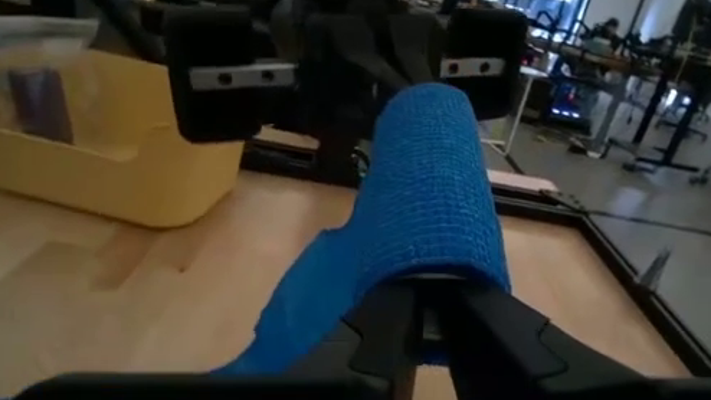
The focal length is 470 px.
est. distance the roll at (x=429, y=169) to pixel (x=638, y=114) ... 510.3 centimeters
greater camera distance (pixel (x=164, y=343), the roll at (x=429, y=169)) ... pixel (x=164, y=343)
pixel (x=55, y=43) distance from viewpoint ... 54.0 centimeters
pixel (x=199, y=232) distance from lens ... 48.4 centimeters
